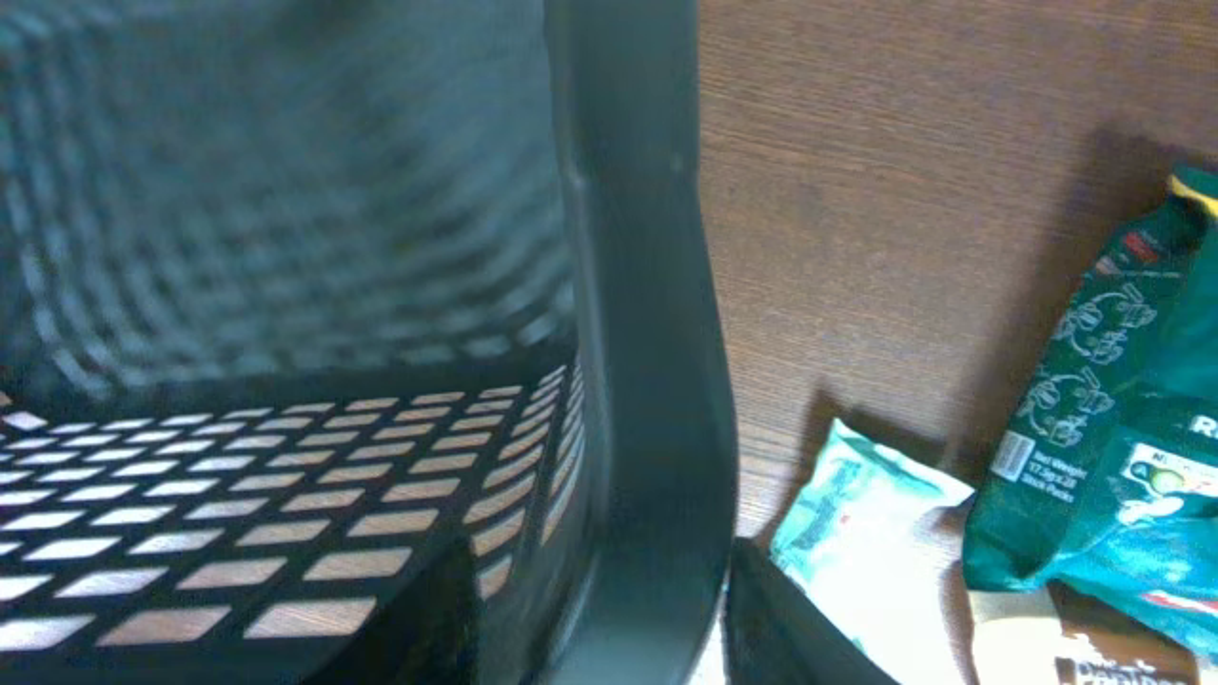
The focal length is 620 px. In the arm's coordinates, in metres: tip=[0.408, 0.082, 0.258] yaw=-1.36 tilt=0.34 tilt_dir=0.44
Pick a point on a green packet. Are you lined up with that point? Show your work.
Green packet: at (1097, 501)
Where the gripper would land: (641, 360)
Gap right in the image ≈ 0.211 m
Gap up in the image ≈ -0.055 m
Image right, in the arm's axes = (cos(yaw), sin(yaw)) = (cos(-1.36), sin(-1.36)) = (0.209, -0.978)
Image up, in the arm's axes = (-sin(yaw), cos(yaw)) = (0.978, 0.209)
Move = gap right × image right + gap up × image up = 0.211 × (0.209, -0.978) + (-0.055) × (0.978, 0.209) = (-0.010, -0.218) m
Goal = tip + move = (0.408, 0.082) + (-0.010, -0.218) = (0.398, -0.136) m
Distance to move = √((-0.010)² + (-0.218)²) = 0.218 m
Lined up (within 0.02 m)? 0.218 ≥ 0.02, so no
